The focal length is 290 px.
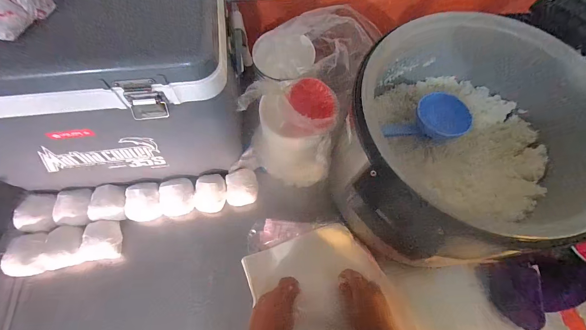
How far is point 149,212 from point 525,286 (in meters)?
0.781

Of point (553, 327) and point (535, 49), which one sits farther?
point (553, 327)

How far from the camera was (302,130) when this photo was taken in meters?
0.474

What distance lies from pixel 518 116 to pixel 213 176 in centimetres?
60.5

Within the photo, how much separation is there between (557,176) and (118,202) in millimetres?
796

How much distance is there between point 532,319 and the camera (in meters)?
0.544

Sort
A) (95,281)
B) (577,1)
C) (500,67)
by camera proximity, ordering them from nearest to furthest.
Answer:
1. (577,1)
2. (500,67)
3. (95,281)

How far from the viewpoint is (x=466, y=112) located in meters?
0.519

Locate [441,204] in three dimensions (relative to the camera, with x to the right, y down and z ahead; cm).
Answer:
(25.2, 6.8, 48.5)

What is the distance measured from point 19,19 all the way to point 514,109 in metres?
0.741

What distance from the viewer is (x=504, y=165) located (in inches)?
20.20

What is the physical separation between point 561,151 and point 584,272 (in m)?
0.311

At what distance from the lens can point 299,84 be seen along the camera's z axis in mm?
495

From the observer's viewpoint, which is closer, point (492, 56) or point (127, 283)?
point (492, 56)

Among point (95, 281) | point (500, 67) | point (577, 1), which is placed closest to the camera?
point (577, 1)

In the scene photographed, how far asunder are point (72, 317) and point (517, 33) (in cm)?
98.0

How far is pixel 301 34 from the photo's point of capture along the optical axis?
1.938 ft

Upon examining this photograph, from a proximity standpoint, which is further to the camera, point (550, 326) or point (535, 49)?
point (550, 326)

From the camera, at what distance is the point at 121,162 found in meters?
0.533

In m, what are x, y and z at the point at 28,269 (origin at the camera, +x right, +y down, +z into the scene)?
(-0.511, 0.202, 0.551)

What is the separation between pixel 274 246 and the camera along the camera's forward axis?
2.009ft

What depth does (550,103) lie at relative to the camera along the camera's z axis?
1.514 feet

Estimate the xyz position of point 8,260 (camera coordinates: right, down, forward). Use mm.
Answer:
(-541, 181, 543)
